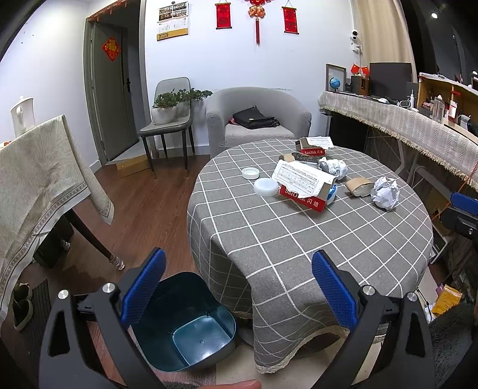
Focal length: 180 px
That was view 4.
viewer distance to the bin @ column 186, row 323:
52.5 centimeters
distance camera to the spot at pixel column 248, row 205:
25.9 centimeters
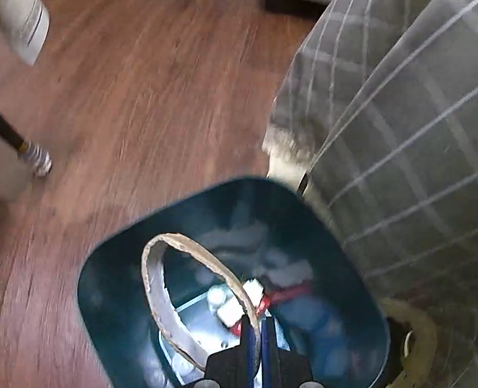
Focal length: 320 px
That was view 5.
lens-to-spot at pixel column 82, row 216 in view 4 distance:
103.8 centimeters
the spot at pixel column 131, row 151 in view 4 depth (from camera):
213.4 centimeters
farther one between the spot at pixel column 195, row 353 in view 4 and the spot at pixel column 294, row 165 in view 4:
The spot at pixel column 195, row 353 in view 4
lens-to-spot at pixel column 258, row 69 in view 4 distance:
137.6 centimeters
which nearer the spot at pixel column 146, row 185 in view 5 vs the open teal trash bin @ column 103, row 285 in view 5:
The open teal trash bin @ column 103, row 285 in view 5
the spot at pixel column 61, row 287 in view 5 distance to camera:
49.9 centimeters
